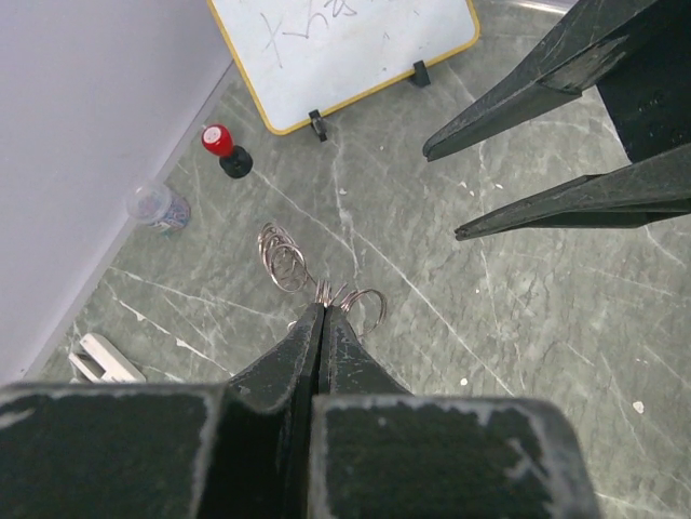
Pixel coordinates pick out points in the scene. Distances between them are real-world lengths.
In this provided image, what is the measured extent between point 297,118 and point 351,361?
505mm

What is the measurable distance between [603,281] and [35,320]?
68.9cm

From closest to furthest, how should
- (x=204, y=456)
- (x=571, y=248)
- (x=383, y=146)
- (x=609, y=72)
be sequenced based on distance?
1. (x=204, y=456)
2. (x=609, y=72)
3. (x=571, y=248)
4. (x=383, y=146)

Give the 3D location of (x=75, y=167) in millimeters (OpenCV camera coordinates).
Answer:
(-334, -118, 519)

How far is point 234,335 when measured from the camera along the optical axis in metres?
0.508

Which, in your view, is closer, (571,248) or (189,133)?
(571,248)

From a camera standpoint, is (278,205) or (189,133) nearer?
(278,205)

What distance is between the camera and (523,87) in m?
0.138

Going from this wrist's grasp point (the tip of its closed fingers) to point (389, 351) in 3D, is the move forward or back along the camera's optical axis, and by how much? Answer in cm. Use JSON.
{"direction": "forward", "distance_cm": 31.2}

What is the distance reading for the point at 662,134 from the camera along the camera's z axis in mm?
154

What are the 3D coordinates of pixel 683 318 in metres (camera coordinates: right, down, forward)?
(0.332, 0.055, 0.409)

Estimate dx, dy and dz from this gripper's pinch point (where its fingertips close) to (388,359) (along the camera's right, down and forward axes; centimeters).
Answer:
(4.6, 8.7, 31.0)

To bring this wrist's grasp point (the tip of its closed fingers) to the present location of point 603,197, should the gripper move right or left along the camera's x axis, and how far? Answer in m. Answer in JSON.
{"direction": "right", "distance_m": 0.079}

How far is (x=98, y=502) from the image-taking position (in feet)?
0.098

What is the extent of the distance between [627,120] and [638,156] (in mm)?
15

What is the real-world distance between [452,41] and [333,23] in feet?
0.502

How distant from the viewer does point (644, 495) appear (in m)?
0.373

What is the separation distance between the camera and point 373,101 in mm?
570

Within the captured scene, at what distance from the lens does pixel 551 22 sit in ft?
1.796

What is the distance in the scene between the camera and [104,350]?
1.672 ft

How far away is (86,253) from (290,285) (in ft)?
0.983

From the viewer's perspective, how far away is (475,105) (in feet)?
0.494

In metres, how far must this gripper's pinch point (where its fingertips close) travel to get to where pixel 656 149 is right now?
0.132

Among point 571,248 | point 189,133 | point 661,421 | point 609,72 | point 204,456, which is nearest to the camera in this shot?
point 204,456

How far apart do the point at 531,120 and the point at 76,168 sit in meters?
0.564

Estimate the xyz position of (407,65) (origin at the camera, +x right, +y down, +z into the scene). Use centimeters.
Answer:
(8.1, -25.1, 53.7)

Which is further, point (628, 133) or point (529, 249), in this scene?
point (529, 249)
